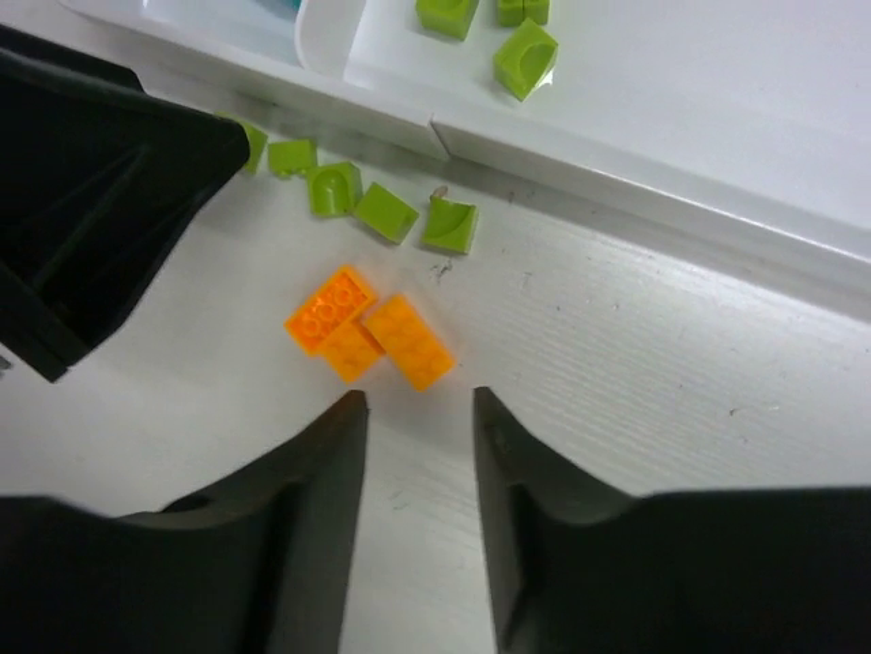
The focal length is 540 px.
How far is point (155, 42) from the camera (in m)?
0.162
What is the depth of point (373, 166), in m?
0.192
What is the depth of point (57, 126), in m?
0.110
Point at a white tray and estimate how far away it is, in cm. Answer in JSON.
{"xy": [709, 119], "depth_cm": 16.9}
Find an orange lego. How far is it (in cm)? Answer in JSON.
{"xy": [395, 323], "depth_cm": 18.6}
